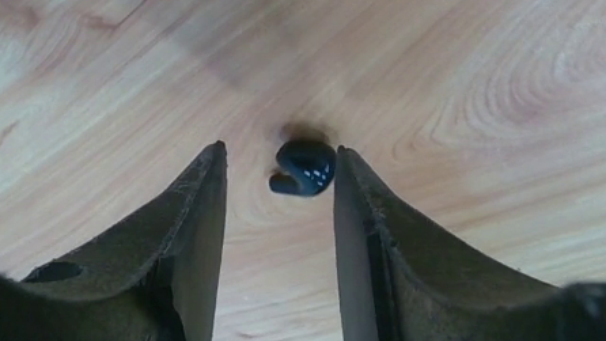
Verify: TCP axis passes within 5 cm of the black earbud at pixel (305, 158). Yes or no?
yes
